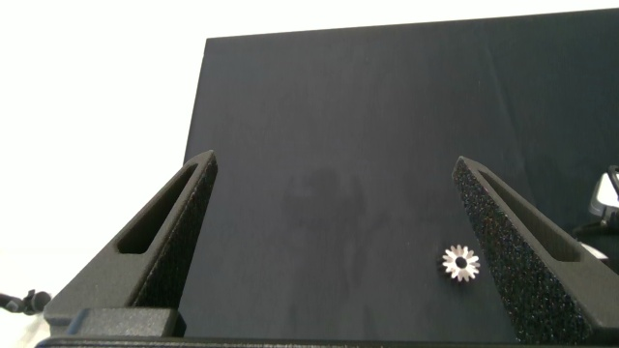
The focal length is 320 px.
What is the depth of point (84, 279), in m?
0.070
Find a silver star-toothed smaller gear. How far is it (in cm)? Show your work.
Location: (460, 264)
Edges: (443, 263), (478, 263)
Apparent span = 478 - 443 = 35 px
Actual span ≈ 5.1 cm
Depth = focal length * actual span / apparent span = 320 * 5.1 / 35 = 46.6 cm
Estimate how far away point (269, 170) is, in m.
0.561
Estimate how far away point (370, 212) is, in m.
0.514
